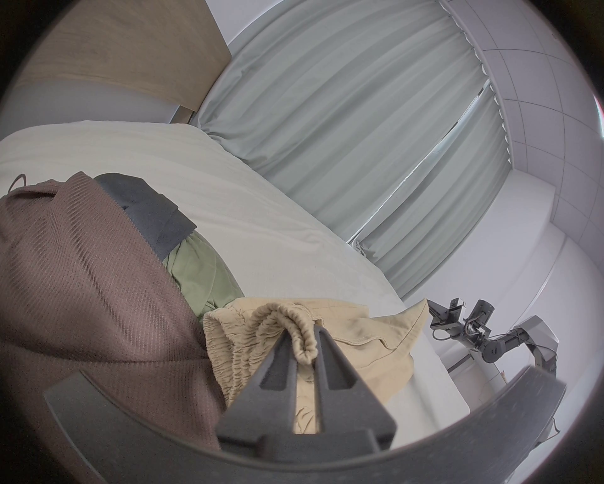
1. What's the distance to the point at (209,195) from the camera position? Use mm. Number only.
337
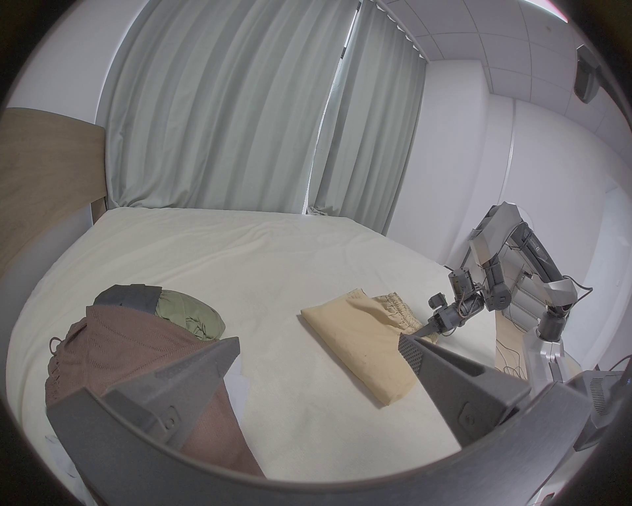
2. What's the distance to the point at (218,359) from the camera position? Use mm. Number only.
71
